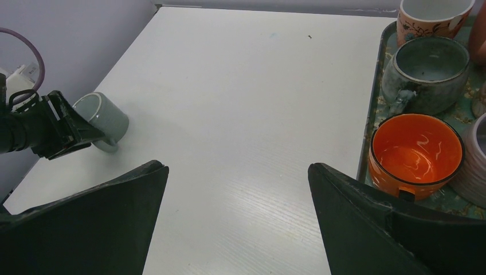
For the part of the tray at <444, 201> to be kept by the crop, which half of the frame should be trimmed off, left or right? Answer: left
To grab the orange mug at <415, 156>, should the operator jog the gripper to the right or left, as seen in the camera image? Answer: right
